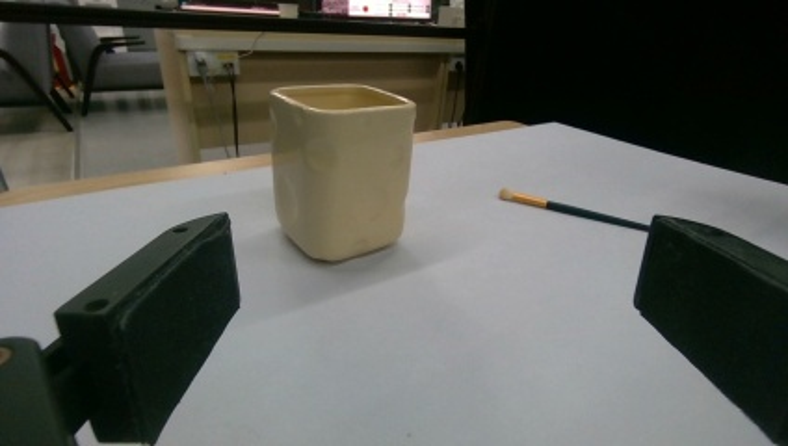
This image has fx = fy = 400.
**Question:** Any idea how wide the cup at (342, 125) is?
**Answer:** Approx. 9.8 cm

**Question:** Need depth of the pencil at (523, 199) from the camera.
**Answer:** Approx. 41.3 cm

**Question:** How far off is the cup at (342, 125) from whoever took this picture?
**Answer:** Approx. 24.2 cm

